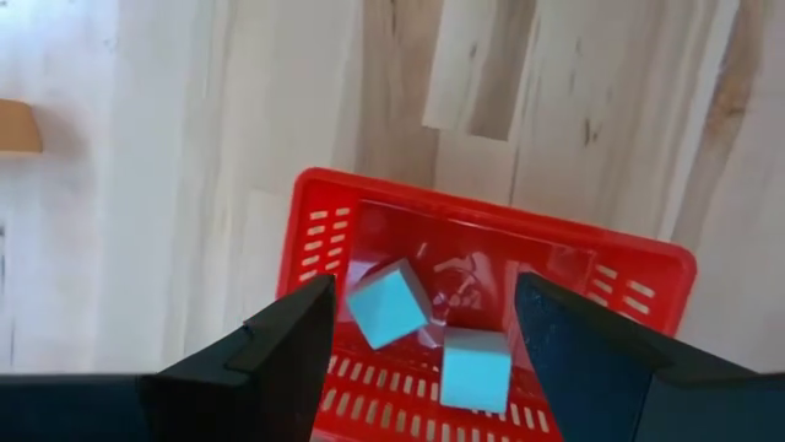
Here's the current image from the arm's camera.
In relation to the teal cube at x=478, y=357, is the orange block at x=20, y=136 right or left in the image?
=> left
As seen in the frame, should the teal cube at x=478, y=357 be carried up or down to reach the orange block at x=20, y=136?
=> up
